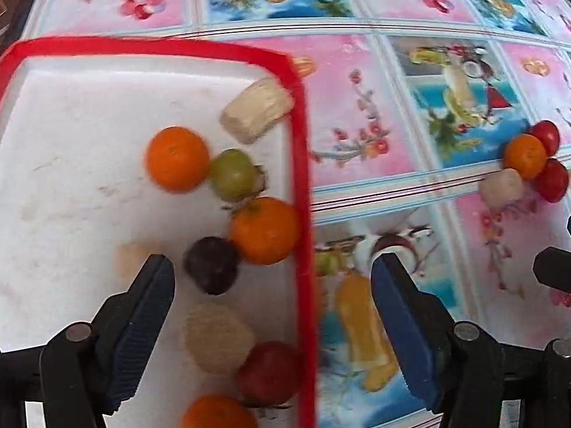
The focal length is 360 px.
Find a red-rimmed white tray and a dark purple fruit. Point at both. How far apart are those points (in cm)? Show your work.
Red-rimmed white tray: at (50, 189), depth: about 18.6 cm
Dark purple fruit: at (213, 257), depth: about 16.7 cm
Gap across the image: about 10.8 cm
Depth gap = 18.6 - 16.7 = 1.9 cm
Distance = sqrt(gap across the image^2 + depth gap^2) = sqrt(10.8^2 + 1.9^2) = 11.0 cm
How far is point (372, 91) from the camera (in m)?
0.258
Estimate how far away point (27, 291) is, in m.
0.158
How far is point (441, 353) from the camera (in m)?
0.067
